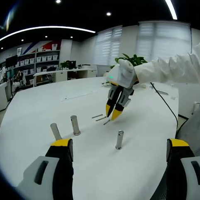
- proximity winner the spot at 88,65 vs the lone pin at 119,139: lone pin at 119,139
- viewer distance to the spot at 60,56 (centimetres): 467.8
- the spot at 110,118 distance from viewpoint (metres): 0.360
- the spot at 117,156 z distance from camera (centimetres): 19.3
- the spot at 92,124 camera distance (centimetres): 32.3
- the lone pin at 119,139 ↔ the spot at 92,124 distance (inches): 5.6
